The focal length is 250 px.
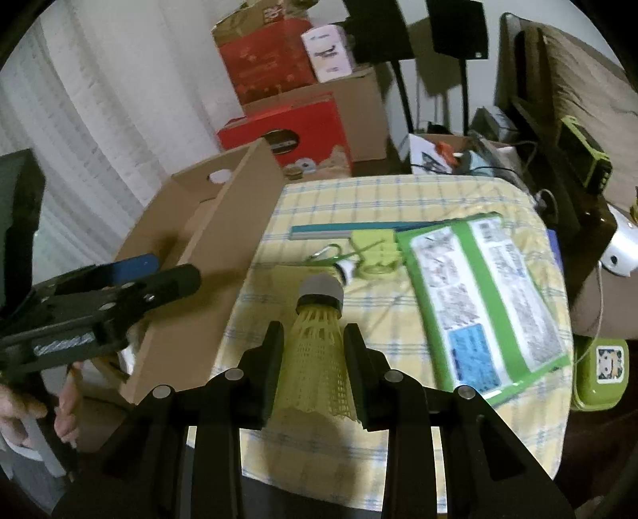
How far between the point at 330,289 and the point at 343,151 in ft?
1.750

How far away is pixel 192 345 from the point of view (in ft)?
0.699

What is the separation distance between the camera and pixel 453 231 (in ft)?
0.730

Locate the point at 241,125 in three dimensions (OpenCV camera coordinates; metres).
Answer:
(-0.188, -0.359, 0.543)

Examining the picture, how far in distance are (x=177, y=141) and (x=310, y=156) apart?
336mm

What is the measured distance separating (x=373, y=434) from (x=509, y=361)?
0.126 m

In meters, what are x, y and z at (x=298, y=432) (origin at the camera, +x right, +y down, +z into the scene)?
(-0.013, 0.145, 0.176)

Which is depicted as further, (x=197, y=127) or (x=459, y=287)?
(x=197, y=127)

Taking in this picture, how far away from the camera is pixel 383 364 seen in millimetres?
85

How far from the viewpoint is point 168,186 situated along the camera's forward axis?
39.3cm

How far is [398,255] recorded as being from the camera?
9.73 inches

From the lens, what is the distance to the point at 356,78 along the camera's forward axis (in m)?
0.464

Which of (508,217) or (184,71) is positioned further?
(184,71)

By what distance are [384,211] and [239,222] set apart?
0.587ft

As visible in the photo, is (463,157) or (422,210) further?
(463,157)

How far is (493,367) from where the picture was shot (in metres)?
0.143

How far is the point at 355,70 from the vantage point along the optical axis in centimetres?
51.1

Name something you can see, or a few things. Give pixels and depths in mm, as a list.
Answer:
- table (399, 200): 298 mm
- yellow shuttlecock (319, 351): 105 mm
- green-bordered packet (483, 296): 180 mm
